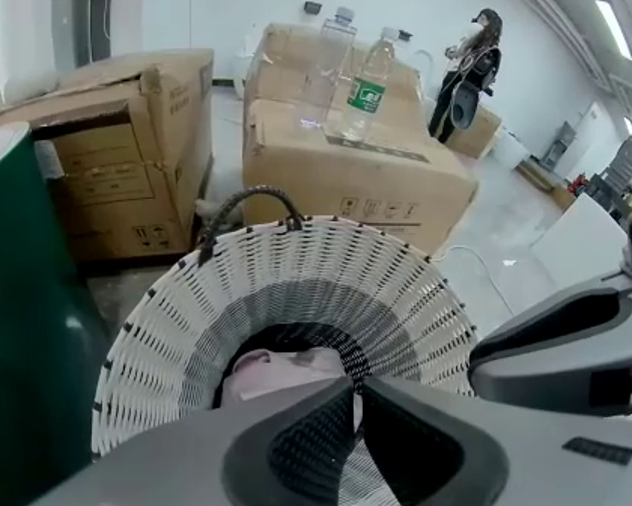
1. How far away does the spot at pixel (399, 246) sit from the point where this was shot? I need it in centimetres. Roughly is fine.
34cm
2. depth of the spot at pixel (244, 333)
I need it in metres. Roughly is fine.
0.43m
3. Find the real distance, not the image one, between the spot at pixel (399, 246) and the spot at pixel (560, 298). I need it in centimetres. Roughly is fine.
25cm
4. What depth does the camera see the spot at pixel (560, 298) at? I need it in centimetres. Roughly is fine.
9cm
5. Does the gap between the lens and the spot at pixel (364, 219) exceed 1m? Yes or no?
no
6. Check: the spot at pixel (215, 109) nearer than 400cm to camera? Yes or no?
yes
